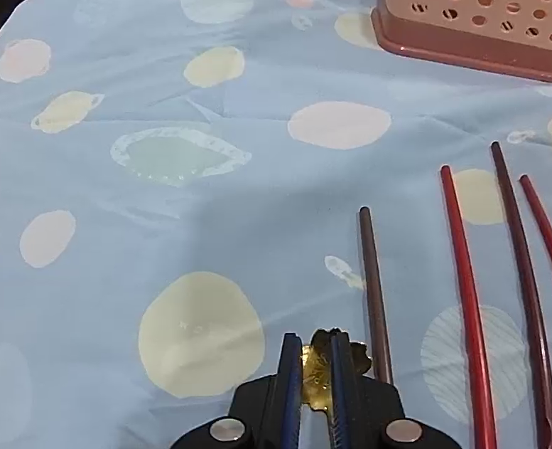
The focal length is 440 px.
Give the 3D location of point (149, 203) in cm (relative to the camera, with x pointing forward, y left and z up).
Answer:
(18.5, 5.5, 0.9)

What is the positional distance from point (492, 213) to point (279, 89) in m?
0.125

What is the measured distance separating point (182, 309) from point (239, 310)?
2.1 centimetres

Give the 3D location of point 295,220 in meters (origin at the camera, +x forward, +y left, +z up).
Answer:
(0.178, -0.008, 0.001)

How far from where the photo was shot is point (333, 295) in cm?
16.0

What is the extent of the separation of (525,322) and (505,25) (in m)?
0.186

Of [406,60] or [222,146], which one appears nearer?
[222,146]

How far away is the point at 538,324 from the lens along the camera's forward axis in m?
0.146

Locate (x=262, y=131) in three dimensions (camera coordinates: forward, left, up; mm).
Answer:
(207, 7, 44)

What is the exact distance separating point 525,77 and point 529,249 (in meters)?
0.141

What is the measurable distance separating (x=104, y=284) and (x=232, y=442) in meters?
0.110

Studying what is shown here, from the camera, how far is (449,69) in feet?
0.801

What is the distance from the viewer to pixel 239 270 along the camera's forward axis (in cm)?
16.6

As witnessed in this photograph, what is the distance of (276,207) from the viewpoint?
182 mm

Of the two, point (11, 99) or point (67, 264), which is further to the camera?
point (11, 99)

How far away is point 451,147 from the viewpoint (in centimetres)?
20.4

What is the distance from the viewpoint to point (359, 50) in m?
0.252

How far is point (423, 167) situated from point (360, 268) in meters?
0.064

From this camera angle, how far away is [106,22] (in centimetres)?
27.0

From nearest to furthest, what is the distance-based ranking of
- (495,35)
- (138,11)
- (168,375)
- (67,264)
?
1. (168,375)
2. (67,264)
3. (495,35)
4. (138,11)

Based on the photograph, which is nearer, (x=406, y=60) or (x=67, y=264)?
(x=67, y=264)

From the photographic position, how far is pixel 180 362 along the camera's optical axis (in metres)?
0.145

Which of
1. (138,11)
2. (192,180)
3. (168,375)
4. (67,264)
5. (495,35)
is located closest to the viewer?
(168,375)
